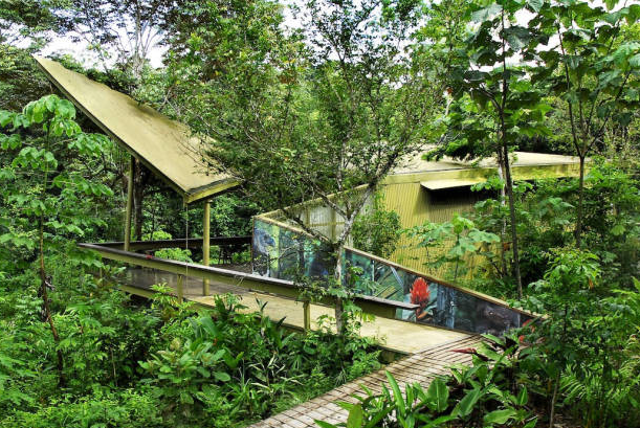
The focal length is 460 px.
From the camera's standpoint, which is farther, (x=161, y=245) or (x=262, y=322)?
(x=161, y=245)

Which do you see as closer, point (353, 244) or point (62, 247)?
point (62, 247)

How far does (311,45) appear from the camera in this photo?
5459 mm

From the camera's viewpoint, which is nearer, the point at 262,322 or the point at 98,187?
the point at 98,187

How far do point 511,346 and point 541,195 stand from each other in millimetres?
4439

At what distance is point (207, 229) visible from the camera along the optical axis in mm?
8036

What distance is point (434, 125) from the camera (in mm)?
4925

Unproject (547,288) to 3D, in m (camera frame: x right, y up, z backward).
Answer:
(1.70, -0.56, -3.55)

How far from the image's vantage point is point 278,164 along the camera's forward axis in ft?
17.2

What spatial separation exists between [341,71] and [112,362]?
13.7 feet

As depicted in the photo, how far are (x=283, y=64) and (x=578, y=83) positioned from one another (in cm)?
297

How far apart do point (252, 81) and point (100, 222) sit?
2.29 metres

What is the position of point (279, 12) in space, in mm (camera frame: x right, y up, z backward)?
(-499, 2413, -5569)

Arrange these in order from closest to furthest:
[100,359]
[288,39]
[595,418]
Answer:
[595,418]
[100,359]
[288,39]

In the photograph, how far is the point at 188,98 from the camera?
5628 millimetres

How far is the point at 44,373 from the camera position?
4.36 m

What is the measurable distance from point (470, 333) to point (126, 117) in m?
7.01

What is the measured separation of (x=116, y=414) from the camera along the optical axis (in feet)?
11.3

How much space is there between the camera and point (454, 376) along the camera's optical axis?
12.7 feet

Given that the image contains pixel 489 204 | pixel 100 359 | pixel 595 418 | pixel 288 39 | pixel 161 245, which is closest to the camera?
pixel 595 418

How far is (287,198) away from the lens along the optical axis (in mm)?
5572

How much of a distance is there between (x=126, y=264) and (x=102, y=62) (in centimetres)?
791

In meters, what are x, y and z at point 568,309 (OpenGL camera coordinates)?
(1.72, -0.67, -3.28)
